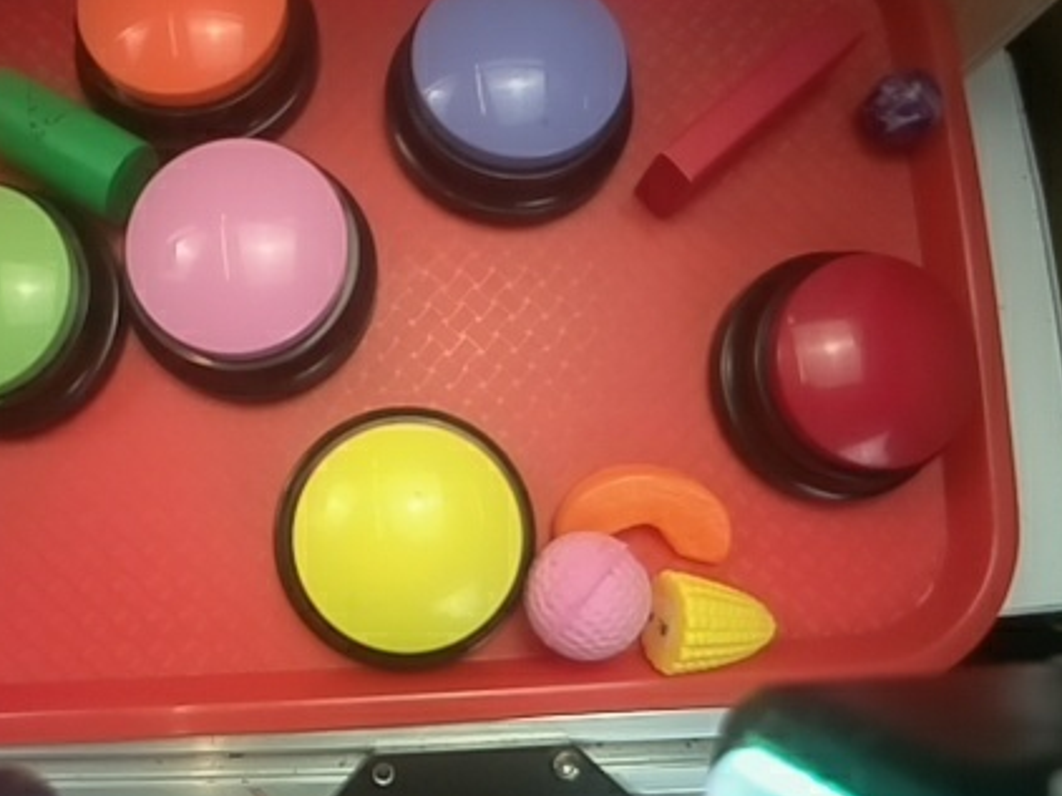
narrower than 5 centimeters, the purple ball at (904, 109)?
yes
